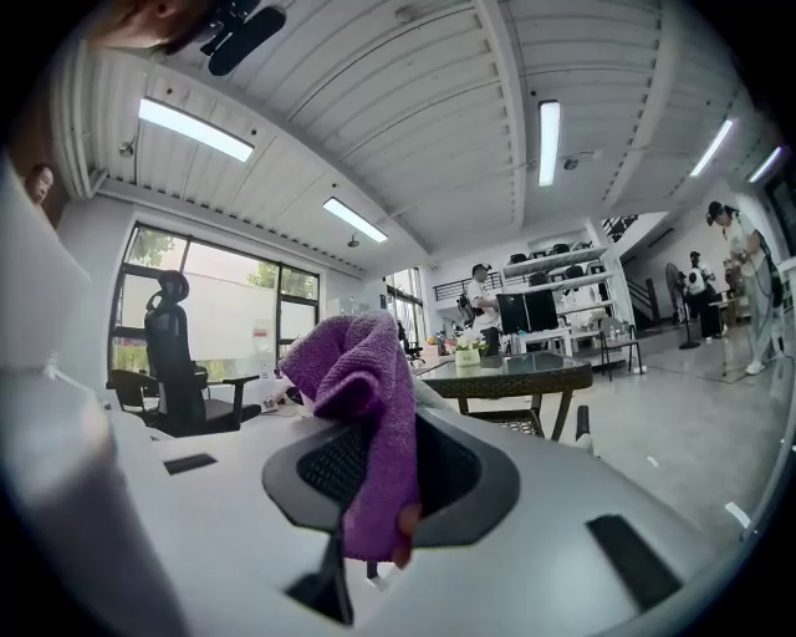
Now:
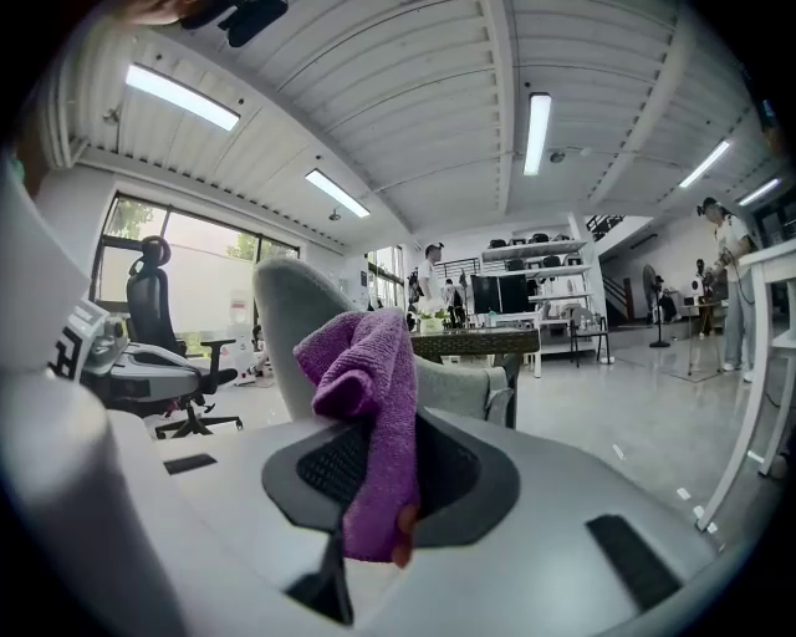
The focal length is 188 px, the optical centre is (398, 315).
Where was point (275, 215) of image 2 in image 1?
[294, 244]
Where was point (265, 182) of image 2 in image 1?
[283, 211]
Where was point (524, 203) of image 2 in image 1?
[540, 214]
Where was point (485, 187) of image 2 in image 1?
[500, 202]
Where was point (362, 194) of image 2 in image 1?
[379, 219]
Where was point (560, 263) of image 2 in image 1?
[583, 272]
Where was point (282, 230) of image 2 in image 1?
[302, 258]
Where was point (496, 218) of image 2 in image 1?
[514, 231]
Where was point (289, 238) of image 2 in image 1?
[308, 265]
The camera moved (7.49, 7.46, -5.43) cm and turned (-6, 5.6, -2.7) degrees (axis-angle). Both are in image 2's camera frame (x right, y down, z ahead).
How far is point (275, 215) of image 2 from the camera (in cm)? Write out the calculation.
Same point in image 1: (294, 244)
Lens distortion: too large to triangulate
Depth ≈ 294.0 cm
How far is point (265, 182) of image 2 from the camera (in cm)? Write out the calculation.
Same point in image 1: (283, 211)
Lens distortion: too large to triangulate
Depth ≈ 214.7 cm
